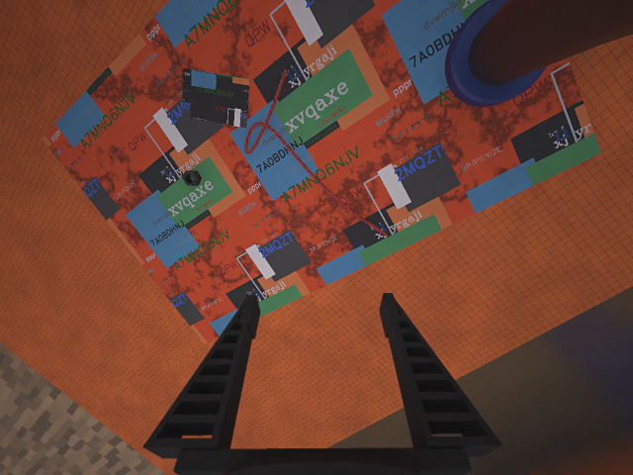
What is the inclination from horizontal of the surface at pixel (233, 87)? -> about 0°
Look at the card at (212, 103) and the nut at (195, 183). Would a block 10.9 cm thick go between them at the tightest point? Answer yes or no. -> no
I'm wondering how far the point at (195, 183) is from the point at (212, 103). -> about 10.2 cm
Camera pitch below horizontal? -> about 71°
